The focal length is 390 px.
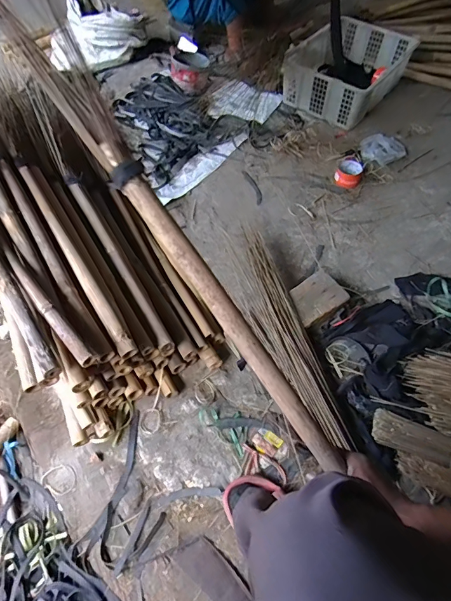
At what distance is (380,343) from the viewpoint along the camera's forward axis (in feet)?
2.881

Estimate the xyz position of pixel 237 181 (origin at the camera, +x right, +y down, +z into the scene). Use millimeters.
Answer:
(37, -374, 1218)

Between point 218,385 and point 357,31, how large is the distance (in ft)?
4.513

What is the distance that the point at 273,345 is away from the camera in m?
0.850

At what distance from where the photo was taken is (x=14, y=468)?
84.8 centimetres

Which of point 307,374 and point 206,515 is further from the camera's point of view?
point 307,374

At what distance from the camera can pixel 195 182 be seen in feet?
3.965

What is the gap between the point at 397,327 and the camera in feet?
2.945

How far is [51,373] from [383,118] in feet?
4.391

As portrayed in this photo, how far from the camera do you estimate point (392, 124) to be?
52.17 inches

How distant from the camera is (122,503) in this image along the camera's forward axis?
0.733m

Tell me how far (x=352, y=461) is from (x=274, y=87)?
1.311 meters

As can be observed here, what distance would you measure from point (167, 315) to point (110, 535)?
430 millimetres

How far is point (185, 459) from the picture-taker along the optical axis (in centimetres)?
76.7

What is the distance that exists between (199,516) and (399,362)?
1.701ft

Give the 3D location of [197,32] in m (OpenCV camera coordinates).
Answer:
(-0.110, -1.068, 1.542)

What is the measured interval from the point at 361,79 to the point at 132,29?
0.892 m

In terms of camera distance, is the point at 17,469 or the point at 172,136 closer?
the point at 17,469

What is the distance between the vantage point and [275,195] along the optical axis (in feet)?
3.878

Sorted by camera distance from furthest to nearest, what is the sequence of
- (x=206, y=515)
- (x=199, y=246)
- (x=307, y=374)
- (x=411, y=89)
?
(x=411, y=89) → (x=199, y=246) → (x=307, y=374) → (x=206, y=515)

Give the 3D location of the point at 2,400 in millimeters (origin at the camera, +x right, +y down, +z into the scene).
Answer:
(-519, 234, 915)

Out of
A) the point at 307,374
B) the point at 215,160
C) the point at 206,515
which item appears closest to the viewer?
the point at 206,515

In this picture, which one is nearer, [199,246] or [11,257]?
[11,257]
